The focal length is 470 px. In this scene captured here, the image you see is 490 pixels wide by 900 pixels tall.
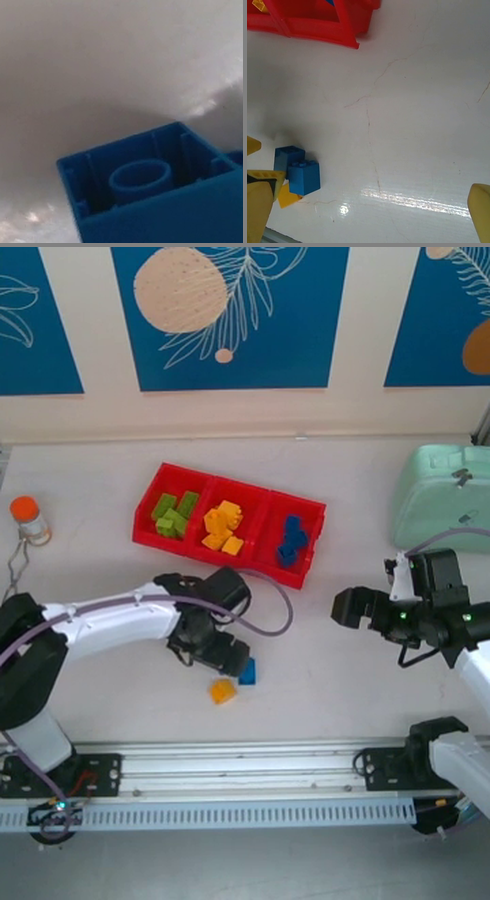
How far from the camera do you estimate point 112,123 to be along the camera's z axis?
11.0 centimetres

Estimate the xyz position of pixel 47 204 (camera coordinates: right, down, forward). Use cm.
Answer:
(-1.8, 2.0, 11.2)

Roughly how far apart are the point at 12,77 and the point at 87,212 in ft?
0.114

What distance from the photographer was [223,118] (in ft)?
0.382

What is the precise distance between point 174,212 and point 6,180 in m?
0.043

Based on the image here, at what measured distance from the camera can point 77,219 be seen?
0.272 feet

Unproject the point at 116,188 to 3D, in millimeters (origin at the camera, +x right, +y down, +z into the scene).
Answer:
(-1, 13, 89)

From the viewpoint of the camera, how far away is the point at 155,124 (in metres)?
0.113

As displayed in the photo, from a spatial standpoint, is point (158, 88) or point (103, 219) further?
point (158, 88)

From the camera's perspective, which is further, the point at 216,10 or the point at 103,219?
the point at 216,10

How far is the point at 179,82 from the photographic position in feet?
0.365

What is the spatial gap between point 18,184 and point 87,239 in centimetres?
3.2

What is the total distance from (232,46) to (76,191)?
49 millimetres

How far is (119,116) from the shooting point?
0.360ft

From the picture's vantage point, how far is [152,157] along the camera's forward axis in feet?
0.361

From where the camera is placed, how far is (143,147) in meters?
0.109

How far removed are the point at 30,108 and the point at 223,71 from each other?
4.6 cm

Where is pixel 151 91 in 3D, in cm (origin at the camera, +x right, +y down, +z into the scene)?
(0.7, -0.7, 11.0)

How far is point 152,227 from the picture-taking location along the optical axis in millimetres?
85

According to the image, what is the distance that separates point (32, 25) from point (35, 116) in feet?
0.067
